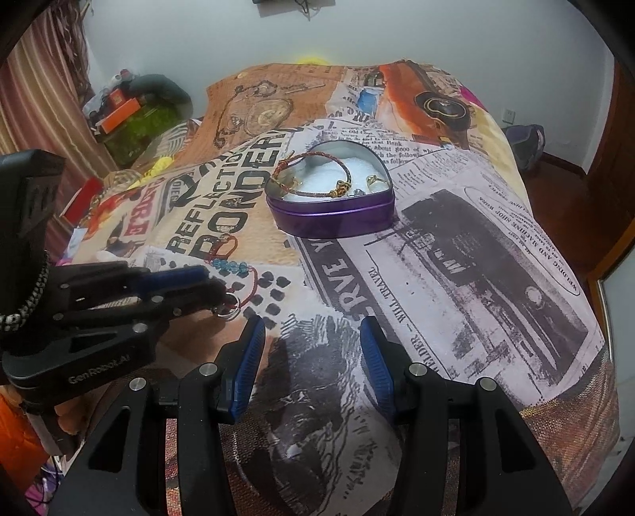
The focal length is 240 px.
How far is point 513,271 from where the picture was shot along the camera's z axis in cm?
11.6

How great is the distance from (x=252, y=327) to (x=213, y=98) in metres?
0.733

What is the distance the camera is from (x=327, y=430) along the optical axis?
0.081 m

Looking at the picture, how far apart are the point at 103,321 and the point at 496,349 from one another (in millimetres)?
191

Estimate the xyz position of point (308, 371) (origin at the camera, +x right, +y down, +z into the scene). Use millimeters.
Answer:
(0, 56, 119)

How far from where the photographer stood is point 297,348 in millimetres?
130

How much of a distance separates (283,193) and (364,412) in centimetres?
15.5

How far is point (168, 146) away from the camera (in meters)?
0.872

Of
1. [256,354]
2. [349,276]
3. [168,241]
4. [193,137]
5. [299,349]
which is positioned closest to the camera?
[256,354]

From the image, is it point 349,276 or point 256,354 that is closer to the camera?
point 256,354

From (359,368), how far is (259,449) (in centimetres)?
6.3

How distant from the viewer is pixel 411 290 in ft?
0.438

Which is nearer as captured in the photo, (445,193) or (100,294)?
(100,294)

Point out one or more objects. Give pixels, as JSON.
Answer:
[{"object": "small gold ring", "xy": [374, 179]}]

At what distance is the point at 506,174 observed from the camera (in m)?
0.334

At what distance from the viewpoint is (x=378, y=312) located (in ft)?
0.432

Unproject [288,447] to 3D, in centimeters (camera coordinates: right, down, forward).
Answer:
(-0.8, 7.2, 7.6)

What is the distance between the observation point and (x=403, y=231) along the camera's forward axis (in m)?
0.166
